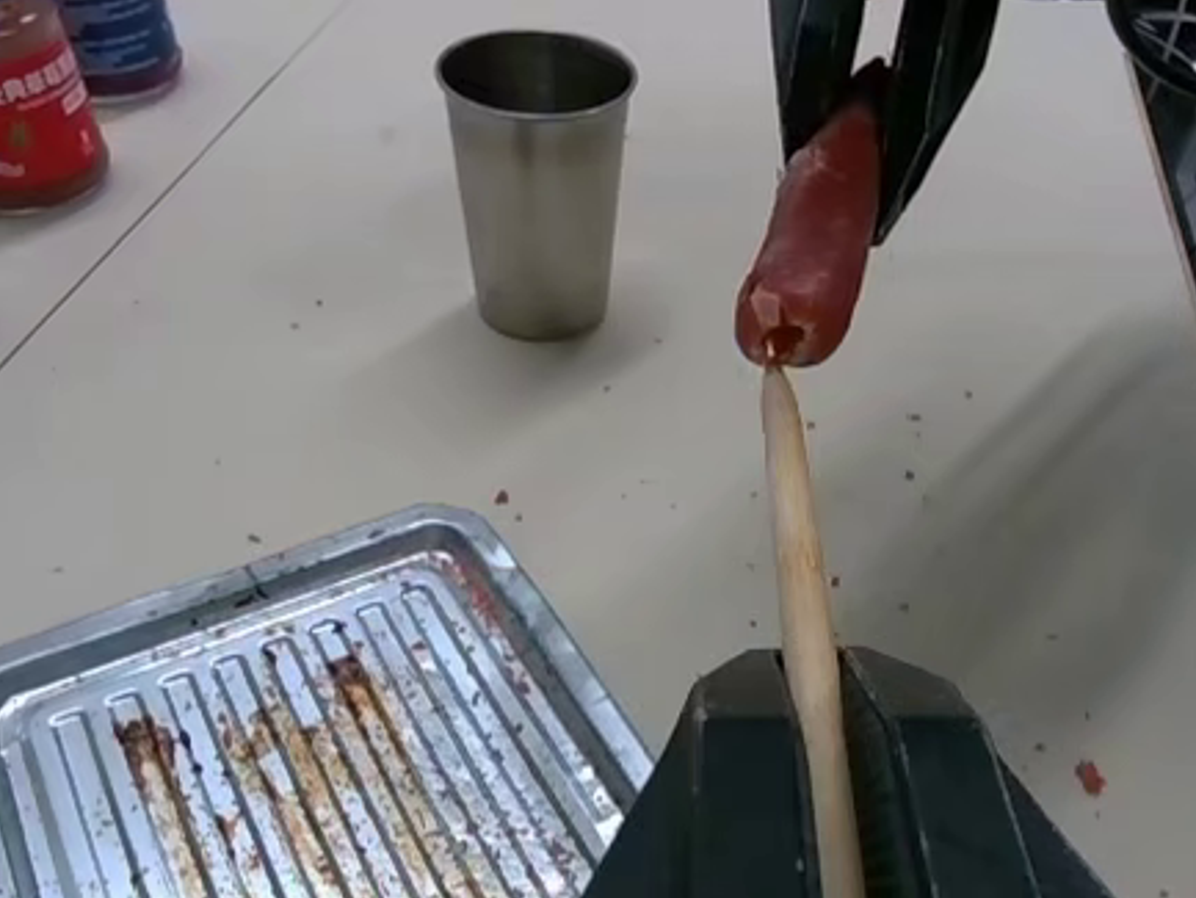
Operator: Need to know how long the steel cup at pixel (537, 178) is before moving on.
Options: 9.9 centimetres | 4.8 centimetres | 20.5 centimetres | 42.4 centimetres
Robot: 9.9 centimetres
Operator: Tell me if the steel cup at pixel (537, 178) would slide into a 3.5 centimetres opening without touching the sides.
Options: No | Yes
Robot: No
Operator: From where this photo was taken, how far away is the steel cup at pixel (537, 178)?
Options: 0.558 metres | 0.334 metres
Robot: 0.334 metres
